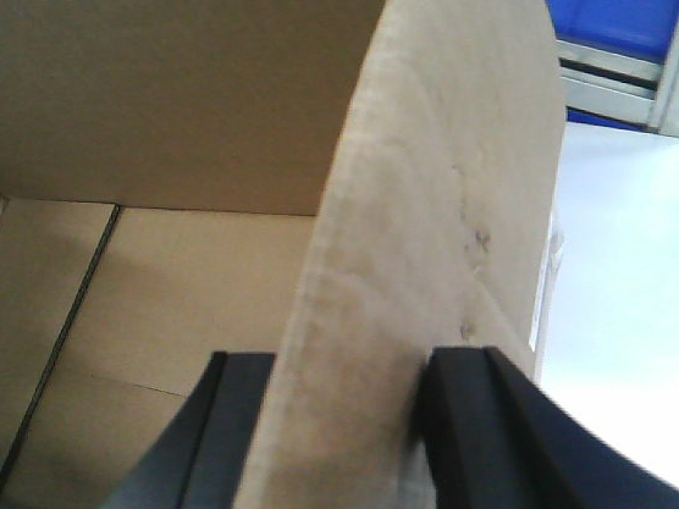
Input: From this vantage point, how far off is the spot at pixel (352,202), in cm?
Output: 8.6 centimetres
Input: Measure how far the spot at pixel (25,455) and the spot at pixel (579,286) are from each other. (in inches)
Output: 18.2 inches
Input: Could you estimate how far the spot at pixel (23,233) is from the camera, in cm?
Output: 43.2 centimetres
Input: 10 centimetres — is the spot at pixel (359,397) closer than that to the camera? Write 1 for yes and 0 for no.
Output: 1
